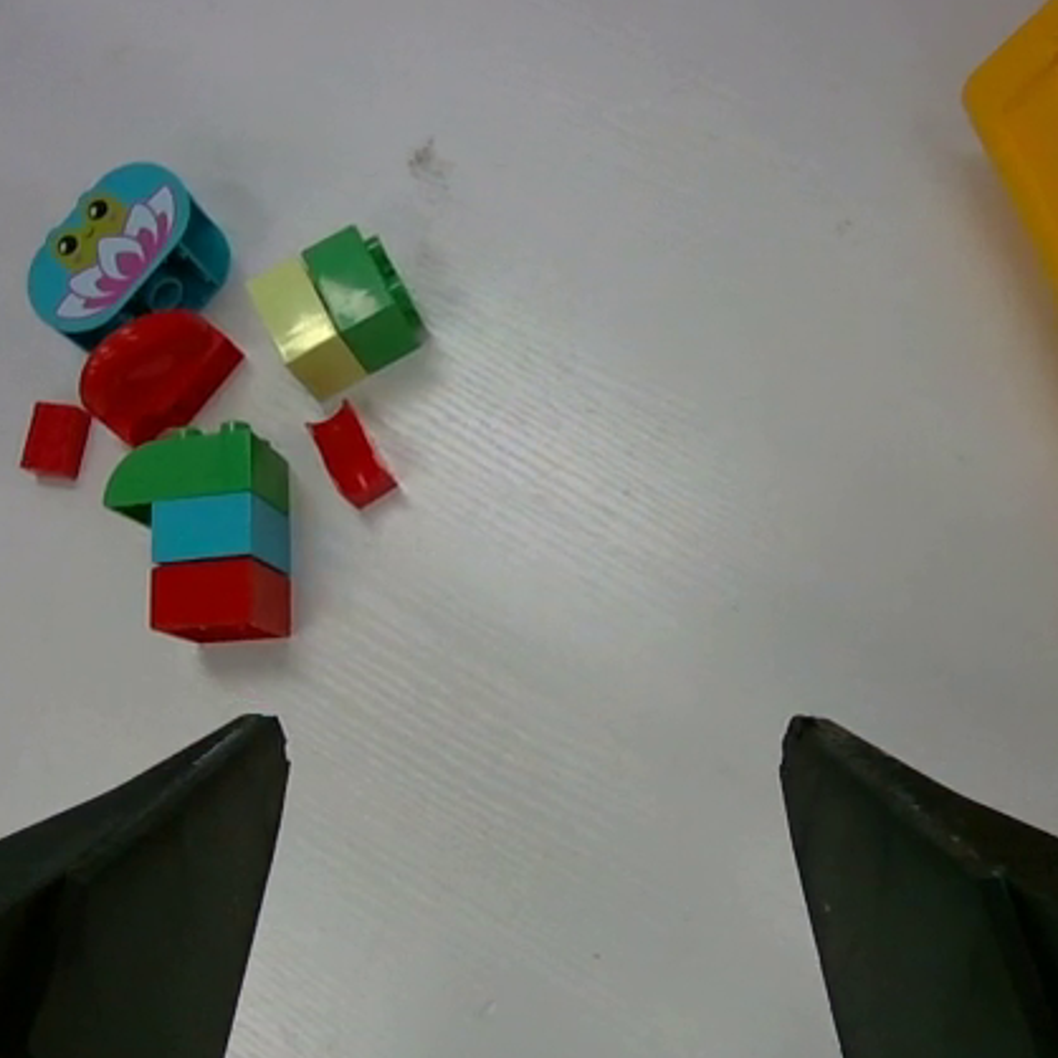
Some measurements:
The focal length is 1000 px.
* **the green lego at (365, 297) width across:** 2.3 cm.
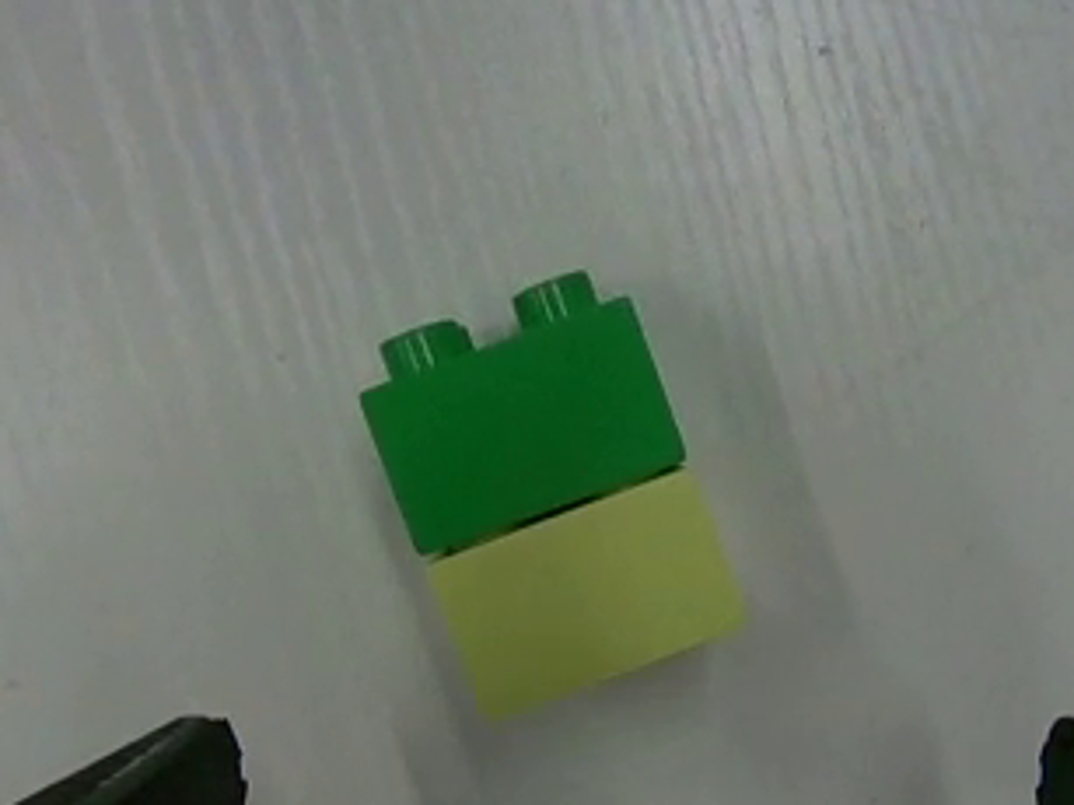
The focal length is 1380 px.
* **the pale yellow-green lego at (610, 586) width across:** 1.9 cm.
